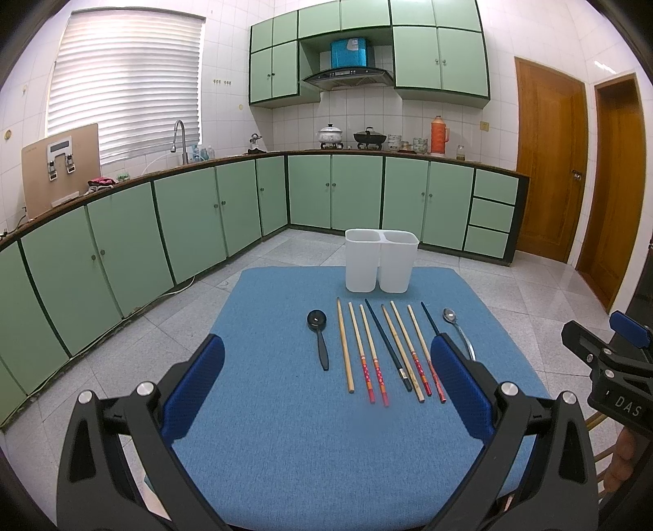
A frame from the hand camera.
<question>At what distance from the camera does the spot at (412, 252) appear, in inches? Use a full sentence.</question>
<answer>Relative to the camera, the spot at (412, 252) sits at a depth of 19 inches.</answer>
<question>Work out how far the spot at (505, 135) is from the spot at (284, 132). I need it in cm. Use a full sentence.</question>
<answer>Measured point to point, the spot at (505, 135) and the spot at (284, 132) are 243 centimeters apart.</answer>
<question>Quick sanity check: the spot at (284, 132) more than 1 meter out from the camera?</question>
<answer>Yep</answer>
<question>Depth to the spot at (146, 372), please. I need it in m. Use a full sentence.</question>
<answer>The z-distance from the camera to the spot at (146, 372) is 0.84 meters.</answer>
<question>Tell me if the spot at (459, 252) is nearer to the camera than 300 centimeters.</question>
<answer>Yep</answer>
